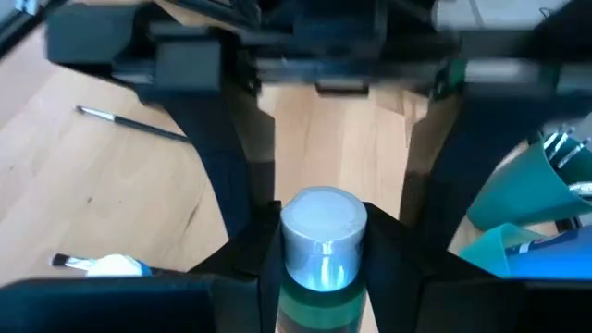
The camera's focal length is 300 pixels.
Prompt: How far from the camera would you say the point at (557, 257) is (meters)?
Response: Approx. 0.262 meters

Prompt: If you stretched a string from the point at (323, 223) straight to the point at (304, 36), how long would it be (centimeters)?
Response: Approx. 5.4 centimeters

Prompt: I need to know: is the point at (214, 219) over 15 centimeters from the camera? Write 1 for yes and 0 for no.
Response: 1

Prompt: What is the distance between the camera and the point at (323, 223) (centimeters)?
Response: Approx. 8.7 centimeters

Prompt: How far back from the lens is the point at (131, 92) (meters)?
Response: Approx. 0.314 meters

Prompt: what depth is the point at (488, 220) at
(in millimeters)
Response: Approx. 358 millimeters

